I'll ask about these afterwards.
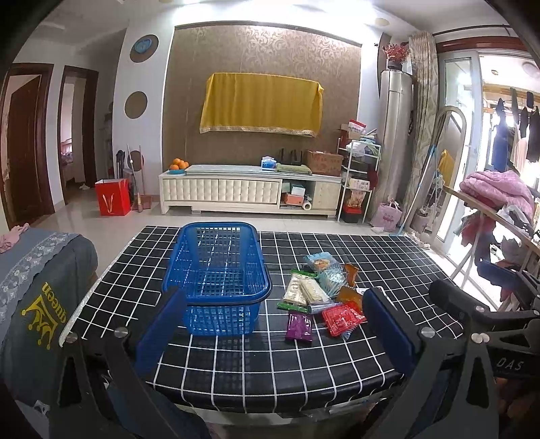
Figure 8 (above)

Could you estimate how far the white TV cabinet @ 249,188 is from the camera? 1.807 m
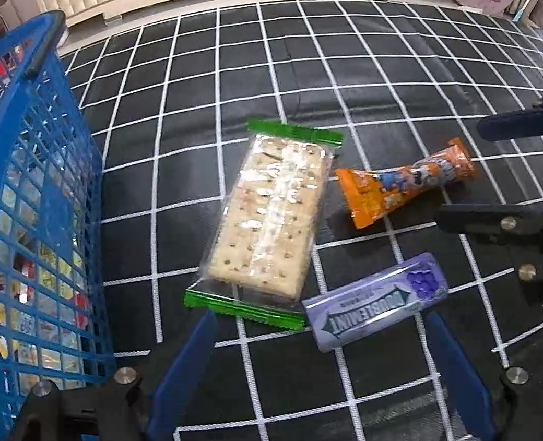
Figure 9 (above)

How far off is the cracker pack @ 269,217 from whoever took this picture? 0.189 m
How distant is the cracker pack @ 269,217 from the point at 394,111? 0.146 m
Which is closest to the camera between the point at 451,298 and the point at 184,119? the point at 451,298
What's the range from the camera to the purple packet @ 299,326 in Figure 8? 0.380 m
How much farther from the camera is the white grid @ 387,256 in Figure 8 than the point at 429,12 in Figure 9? 0.325 m
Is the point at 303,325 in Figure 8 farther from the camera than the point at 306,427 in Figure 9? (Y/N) Y
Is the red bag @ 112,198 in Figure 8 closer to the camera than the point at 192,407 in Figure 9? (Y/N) N
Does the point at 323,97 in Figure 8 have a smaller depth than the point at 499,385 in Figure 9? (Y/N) N
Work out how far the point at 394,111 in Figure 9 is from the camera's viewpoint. 0.242 m
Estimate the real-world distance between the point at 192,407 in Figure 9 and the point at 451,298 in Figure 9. 0.168 m
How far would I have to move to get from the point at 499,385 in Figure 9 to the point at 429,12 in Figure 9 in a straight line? 0.458 m
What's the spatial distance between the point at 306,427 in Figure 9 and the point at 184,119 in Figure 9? 0.238 m
